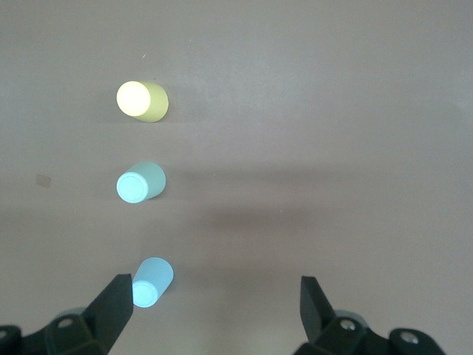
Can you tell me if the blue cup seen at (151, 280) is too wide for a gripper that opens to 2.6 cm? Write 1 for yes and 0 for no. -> 1
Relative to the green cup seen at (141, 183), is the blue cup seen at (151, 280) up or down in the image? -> down
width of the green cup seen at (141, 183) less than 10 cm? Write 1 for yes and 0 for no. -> 1
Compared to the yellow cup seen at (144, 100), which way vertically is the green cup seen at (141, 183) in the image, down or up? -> down
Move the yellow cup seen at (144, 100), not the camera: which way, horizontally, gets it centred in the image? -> right
